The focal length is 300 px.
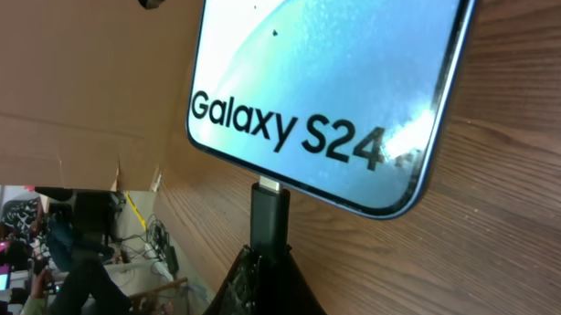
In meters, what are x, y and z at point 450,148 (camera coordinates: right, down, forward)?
(0.178, -0.010, 0.313)

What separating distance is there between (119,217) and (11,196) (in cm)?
127.1

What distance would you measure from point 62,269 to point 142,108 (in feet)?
10.196

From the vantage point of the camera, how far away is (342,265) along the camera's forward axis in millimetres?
388

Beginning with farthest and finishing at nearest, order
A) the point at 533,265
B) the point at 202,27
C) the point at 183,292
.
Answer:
the point at 183,292, the point at 533,265, the point at 202,27

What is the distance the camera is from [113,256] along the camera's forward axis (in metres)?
3.229

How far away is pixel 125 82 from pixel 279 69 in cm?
73.4

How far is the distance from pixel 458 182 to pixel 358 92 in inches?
11.65

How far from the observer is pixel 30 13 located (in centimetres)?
53.8

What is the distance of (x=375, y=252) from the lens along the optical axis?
0.358m

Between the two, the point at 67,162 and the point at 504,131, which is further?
the point at 67,162

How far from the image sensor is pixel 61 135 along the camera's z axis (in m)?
0.640

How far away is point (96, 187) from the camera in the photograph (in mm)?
723

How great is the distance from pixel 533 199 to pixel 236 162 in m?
0.297

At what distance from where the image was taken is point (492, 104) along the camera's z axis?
0.291m

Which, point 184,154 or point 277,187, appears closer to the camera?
point 277,187

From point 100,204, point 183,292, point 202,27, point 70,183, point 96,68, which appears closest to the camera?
point 202,27

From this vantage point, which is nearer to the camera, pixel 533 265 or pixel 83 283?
pixel 533 265

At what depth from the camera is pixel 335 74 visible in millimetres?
65

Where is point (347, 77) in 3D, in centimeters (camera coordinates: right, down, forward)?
(1.4, -1.7, 6.3)

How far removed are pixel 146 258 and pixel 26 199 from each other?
1.792 m

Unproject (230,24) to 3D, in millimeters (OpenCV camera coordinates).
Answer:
(-14, -38, 84)

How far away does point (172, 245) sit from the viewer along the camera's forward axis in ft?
7.709
